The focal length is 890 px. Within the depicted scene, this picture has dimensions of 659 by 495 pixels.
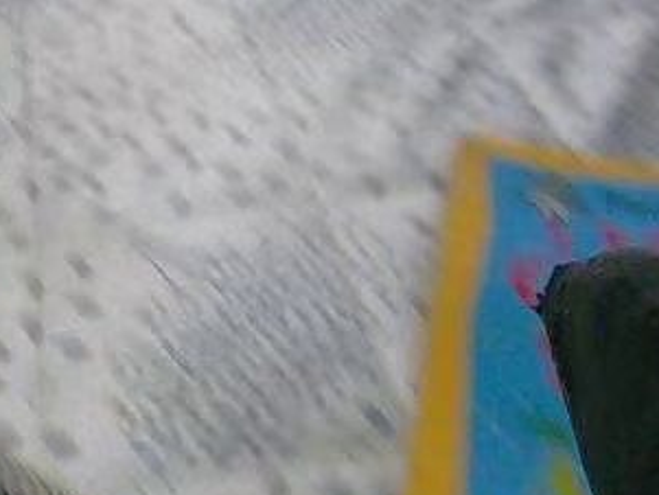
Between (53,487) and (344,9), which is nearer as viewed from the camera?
(53,487)

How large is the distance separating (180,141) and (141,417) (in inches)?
5.05

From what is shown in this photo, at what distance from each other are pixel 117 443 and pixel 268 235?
9.3 cm

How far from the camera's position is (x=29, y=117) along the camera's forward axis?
1.148 feet

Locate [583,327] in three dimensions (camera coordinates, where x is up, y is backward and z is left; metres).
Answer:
(-0.008, -0.100, -0.026)

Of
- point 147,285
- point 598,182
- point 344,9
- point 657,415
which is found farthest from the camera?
point 344,9

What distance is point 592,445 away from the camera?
99 millimetres

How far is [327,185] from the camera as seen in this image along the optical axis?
1.060 feet

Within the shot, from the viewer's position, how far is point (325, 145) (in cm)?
33.9

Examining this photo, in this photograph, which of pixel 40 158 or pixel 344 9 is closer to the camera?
pixel 40 158

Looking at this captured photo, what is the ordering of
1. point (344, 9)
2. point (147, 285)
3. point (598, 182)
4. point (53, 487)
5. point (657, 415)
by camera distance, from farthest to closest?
point (344, 9)
point (598, 182)
point (147, 285)
point (53, 487)
point (657, 415)

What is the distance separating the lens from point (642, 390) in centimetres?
8.7

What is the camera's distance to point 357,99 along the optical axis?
0.363m

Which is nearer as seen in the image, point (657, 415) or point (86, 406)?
point (657, 415)

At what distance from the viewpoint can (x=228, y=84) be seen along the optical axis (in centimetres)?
36.9

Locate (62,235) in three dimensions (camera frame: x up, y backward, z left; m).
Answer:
(0.004, -0.299, 0.092)

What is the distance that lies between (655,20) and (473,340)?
0.722 feet

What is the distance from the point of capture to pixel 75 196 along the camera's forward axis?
314 millimetres

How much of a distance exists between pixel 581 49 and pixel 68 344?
254mm

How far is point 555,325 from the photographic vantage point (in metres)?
0.109

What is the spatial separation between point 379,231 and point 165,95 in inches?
4.56

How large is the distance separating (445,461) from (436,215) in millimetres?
100

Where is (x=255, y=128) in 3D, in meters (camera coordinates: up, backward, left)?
(0.046, -0.346, 0.029)
